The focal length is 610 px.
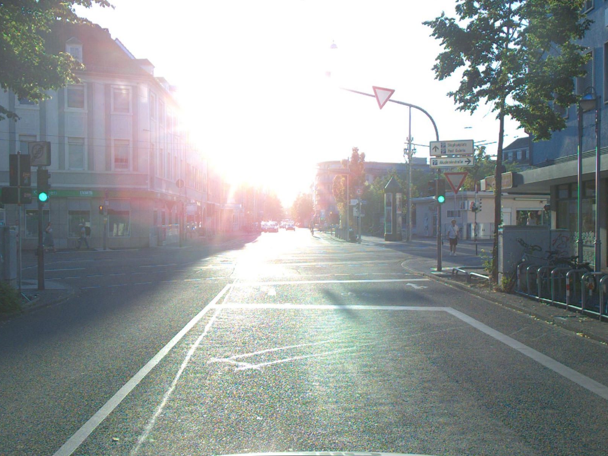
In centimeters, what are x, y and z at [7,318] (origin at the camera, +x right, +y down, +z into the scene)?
(-528, 153, 1089)

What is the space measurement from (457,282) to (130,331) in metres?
10.2

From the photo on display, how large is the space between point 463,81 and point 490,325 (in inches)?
322

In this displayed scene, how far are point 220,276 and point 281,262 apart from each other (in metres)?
6.90

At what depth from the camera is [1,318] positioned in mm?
10762

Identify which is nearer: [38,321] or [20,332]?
[20,332]

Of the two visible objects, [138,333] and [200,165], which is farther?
[200,165]

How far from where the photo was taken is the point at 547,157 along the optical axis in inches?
915

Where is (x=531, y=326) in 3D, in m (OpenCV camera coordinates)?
(3.63, 1.50, 9.81)

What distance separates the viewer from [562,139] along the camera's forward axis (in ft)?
72.4

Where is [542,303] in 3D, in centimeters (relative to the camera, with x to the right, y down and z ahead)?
(468, 141, 1208)

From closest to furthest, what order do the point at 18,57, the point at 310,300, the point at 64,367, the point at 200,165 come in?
the point at 64,367 → the point at 18,57 → the point at 310,300 → the point at 200,165

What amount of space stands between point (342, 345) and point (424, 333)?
62.1 inches

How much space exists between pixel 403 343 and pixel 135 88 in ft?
124

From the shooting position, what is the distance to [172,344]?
8135mm

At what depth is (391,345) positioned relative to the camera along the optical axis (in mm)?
8000

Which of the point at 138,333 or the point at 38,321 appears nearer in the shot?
the point at 138,333

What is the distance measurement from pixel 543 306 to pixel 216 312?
6.07 meters

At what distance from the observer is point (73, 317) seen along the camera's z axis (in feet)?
35.4

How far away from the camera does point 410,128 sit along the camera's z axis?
5126cm

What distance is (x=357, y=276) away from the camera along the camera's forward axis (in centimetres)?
1896

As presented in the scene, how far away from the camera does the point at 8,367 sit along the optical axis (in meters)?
6.93

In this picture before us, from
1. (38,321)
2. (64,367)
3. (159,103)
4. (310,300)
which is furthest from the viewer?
(159,103)
